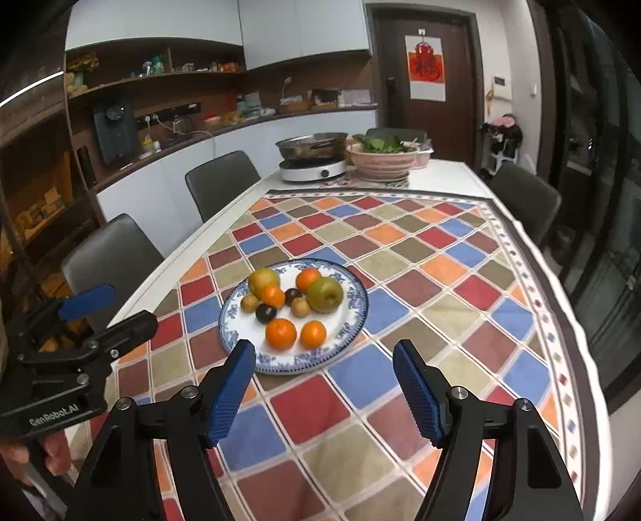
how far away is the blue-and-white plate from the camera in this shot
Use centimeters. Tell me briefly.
Depth: 33.7 cm.
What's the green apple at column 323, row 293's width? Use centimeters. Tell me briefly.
4.7 cm wide.
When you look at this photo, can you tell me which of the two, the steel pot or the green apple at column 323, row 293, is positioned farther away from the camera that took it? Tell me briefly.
The steel pot, by depth.
